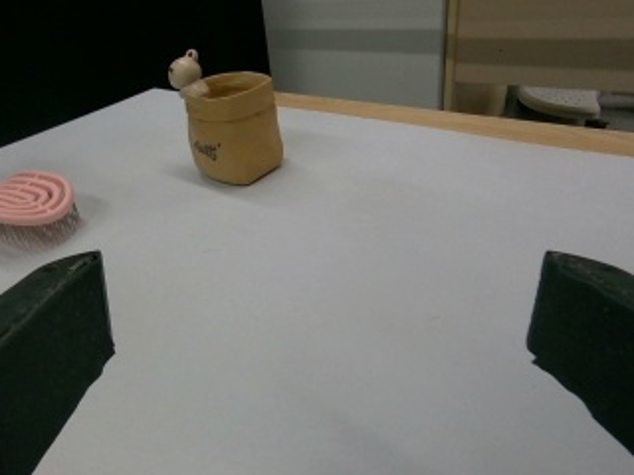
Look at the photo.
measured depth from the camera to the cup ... 34 centimetres.
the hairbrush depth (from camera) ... 35 centimetres.
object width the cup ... 8 centimetres.
